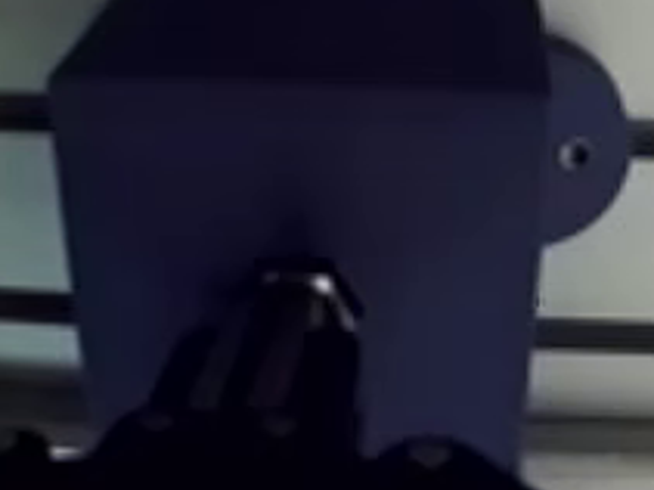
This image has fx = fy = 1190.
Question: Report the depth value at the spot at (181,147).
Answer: Roughly 17.5 centimeters.

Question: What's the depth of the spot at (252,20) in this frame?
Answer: Roughly 19.3 centimeters.

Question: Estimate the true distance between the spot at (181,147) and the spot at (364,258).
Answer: Roughly 3.2 centimeters.

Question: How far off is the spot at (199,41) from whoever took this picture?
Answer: Roughly 18.4 centimeters.

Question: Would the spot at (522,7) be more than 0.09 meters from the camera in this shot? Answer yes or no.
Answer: Yes.

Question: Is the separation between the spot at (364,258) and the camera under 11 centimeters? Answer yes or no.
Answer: No.

